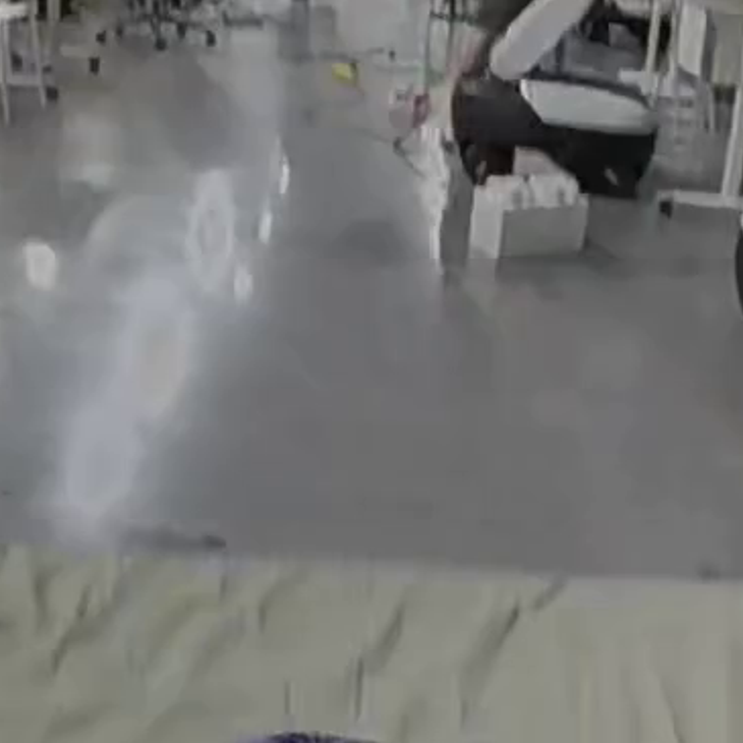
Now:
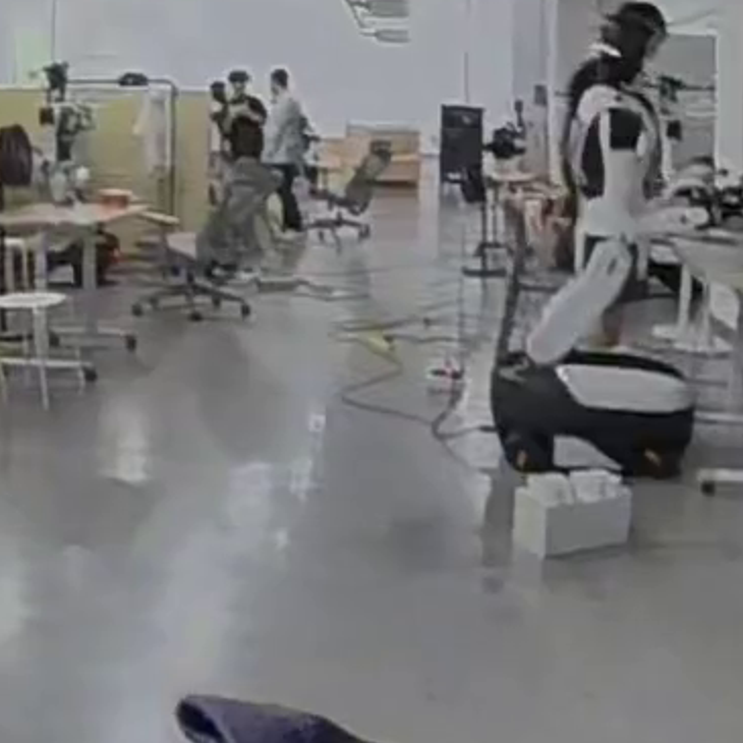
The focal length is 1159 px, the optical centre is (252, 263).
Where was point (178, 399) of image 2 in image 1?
[141, 117]
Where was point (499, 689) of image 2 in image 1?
[452, 381]
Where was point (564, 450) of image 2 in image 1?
[524, 162]
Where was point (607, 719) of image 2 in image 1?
[558, 407]
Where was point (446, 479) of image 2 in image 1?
[405, 188]
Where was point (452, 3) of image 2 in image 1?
out of view
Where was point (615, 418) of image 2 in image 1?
[576, 135]
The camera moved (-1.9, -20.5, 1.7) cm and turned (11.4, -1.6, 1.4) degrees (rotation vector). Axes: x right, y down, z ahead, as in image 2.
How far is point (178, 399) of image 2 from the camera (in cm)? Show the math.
Same point in image 1: (141, 117)
Lens distortion: small
Corrected for the turn = (141, 117) rotated by (-11.4, 1.6, -1.4) degrees = (173, 351)
Parallax in y = 351 - 399 = -48 px
Pixels from centre = 351 - 263 = 88 px
Depth = (focal length * move down - pixels from centre * move ahead) / parallax = (1159 * (-20.5) - 88 * 1.7) / (-48) = (-23759.5 - 149.6) / (-48) = -23909.1 / (-48) = 498.1 cm
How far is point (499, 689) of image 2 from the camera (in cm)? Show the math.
Same point in image 1: (452, 381)
Lens distortion: too large to triangulate
Depth by eye ~ 240.2 cm
